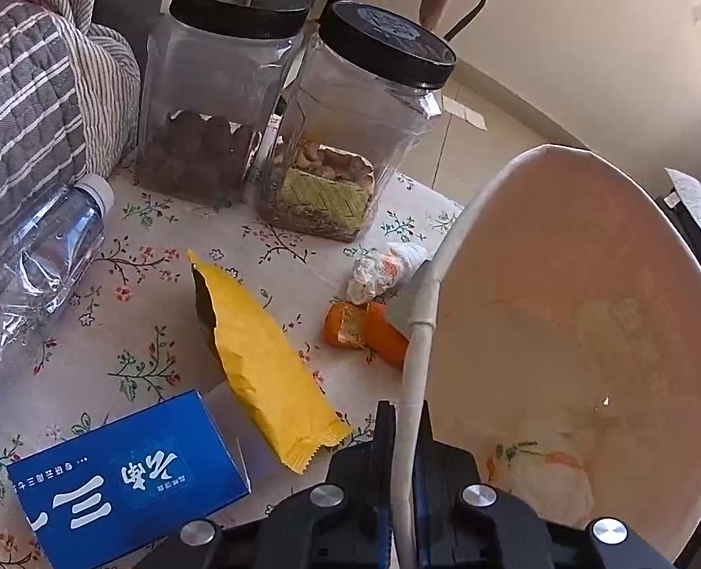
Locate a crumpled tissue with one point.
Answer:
(538,474)

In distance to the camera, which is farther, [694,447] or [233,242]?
[233,242]

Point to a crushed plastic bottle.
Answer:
[12,291]

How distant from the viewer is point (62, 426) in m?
0.176

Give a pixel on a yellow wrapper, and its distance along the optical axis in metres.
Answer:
(262, 358), 0.204 metres

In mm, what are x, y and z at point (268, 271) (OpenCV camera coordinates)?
(-58, -10, 289)

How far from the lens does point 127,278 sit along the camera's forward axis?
243 millimetres

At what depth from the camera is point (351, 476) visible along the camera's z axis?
0.269ft

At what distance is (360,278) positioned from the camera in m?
0.282

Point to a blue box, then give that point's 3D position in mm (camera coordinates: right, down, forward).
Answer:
[127, 481], at (-99, 81, 146)

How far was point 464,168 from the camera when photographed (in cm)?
107.4

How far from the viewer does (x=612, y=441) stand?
0.150 metres

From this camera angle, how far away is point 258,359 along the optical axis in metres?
0.201

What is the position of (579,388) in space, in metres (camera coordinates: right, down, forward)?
(0.104, 0.047, 0.165)

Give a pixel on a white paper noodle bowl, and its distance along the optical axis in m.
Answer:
(580,339), 0.167 m

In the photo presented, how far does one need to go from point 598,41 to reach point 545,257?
167.1cm

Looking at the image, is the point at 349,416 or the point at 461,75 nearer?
the point at 349,416

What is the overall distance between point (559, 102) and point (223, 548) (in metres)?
1.843

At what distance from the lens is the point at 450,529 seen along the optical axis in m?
0.065

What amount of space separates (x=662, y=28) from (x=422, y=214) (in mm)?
1609

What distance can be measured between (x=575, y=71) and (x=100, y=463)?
5.984 feet
